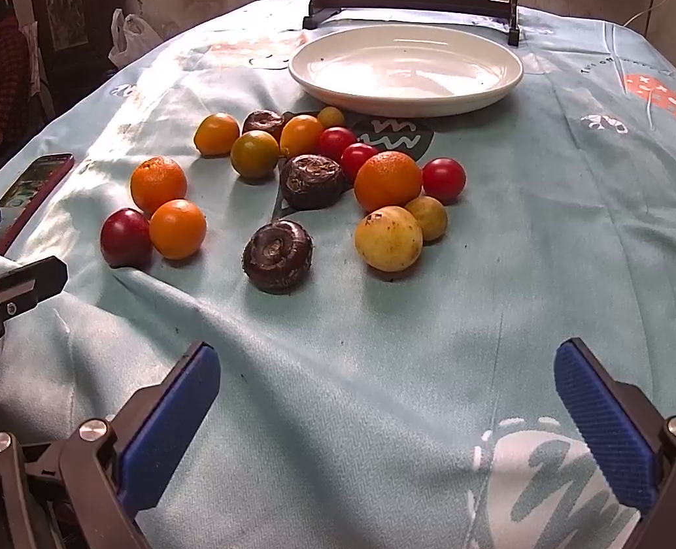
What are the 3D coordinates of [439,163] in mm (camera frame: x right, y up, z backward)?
(70, 77, -264)

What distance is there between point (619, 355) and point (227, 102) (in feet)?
1.42

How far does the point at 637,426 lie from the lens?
0.06 meters

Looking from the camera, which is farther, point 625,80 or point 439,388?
point 625,80

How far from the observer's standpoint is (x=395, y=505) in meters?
0.14

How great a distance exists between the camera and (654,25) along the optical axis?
2.538ft

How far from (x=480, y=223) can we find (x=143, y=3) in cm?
181.6

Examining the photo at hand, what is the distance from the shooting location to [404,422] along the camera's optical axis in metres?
0.15

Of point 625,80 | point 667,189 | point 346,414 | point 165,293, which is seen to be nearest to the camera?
point 346,414

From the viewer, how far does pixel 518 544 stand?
0.12 meters

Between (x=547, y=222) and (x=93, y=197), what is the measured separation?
1.225ft

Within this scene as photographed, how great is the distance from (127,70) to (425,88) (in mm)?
469

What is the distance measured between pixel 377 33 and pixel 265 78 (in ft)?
0.55

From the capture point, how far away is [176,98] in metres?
0.43

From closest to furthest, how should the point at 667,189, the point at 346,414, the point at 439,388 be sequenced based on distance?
the point at 346,414 < the point at 439,388 < the point at 667,189

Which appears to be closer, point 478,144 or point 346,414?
point 346,414

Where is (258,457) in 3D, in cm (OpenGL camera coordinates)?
(-3.5, -7.9, -15.8)

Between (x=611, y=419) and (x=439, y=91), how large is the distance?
15.03 inches

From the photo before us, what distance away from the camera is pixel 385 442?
0.481 feet

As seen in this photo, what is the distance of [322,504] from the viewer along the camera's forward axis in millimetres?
141

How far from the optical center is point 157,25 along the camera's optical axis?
1366 mm

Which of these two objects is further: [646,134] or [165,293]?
[646,134]

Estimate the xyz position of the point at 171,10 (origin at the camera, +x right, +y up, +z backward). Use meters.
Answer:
(-0.736, 1.055, -1.302)
